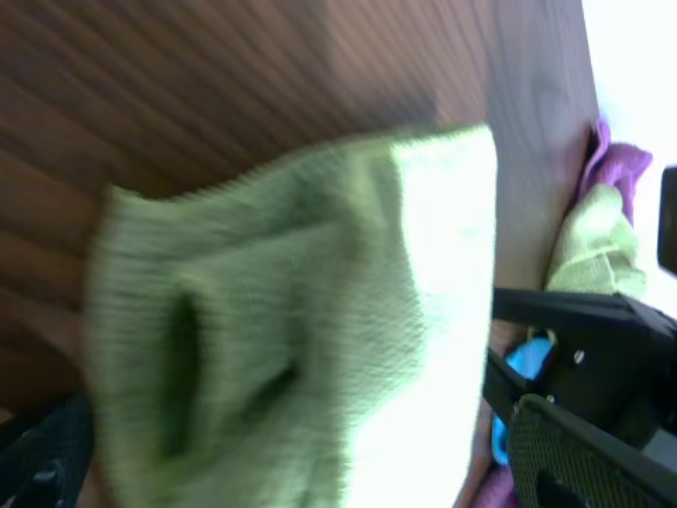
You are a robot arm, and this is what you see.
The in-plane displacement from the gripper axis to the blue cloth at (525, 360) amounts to 189 mm right and 170 mm down.
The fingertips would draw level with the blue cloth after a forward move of 227 mm.
